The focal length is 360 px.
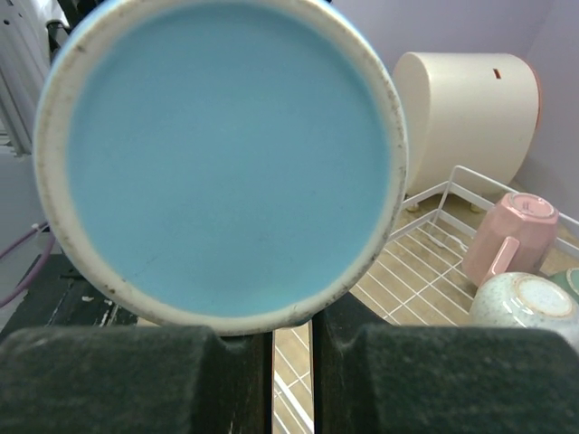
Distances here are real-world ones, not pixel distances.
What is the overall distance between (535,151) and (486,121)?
0.279 metres

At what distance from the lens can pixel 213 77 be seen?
0.064 meters

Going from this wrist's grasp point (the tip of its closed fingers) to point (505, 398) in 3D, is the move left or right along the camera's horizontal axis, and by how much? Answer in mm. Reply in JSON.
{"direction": "right", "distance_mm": 19}

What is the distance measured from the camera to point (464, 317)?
0.464m

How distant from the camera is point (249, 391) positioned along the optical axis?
0.197 feet

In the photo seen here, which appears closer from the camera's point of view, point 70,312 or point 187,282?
point 187,282

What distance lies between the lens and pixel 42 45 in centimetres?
40.9

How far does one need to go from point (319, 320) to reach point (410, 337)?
5.1 cm

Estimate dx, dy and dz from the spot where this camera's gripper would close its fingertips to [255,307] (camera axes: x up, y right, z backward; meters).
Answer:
(-0.002, -0.007, 0.075)

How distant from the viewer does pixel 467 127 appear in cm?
52.2

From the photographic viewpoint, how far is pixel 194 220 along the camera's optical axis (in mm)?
72

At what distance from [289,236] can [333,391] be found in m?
0.030

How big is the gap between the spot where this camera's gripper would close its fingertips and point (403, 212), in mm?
538

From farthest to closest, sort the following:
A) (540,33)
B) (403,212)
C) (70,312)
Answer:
(540,33), (403,212), (70,312)

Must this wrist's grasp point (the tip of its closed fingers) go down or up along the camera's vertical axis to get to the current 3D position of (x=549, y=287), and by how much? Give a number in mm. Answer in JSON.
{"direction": "down", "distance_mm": 47}

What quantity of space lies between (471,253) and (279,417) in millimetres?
304

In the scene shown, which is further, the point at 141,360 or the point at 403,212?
the point at 403,212

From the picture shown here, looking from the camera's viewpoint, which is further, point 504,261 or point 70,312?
point 70,312

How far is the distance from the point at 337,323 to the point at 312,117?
0.043 m

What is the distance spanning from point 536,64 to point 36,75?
2.833 ft

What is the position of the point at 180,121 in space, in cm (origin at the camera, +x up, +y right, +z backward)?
(1.9, -2.2, -6.6)

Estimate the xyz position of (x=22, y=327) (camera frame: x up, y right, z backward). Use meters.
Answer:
(-0.124, -0.321, -0.411)

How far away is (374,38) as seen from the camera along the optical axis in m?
0.680

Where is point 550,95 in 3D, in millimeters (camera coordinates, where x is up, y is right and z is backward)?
(244, 492, -677)

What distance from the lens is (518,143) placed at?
53.6 centimetres

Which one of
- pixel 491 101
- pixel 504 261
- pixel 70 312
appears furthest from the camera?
pixel 491 101

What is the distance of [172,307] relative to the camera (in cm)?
7.2
